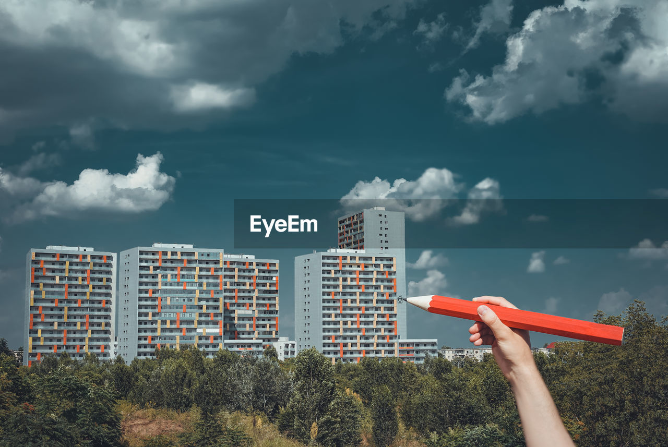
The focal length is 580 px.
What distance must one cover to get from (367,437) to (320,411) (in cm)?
1475

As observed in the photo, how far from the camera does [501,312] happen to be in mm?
2158

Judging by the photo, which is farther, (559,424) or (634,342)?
(634,342)

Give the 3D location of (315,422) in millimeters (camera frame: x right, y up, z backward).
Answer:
(-1345, -14440, -42406)

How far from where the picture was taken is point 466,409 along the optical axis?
2014 inches

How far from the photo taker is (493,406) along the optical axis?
54594 mm

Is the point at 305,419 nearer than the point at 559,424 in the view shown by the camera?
No

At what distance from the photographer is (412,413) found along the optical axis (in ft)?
196

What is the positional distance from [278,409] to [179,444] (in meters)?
27.3

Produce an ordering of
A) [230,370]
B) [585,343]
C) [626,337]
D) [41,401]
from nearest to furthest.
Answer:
[626,337]
[41,401]
[585,343]
[230,370]

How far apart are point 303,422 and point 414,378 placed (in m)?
39.5

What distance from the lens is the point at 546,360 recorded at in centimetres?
6544

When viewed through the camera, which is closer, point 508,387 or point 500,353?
point 500,353

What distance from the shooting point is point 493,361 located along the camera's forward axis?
7038 centimetres

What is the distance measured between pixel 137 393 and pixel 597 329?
70855 mm

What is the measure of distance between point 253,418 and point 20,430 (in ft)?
94.1

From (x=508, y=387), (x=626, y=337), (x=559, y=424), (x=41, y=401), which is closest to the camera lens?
(x=559, y=424)

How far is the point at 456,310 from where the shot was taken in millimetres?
2244

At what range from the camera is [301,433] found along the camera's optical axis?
42562mm

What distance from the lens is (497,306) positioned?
86.8 inches

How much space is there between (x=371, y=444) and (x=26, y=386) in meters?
29.5

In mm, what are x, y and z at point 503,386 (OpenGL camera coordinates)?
(16855, -16156, -57938)

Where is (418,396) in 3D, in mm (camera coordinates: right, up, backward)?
(8750, -17989, -60625)
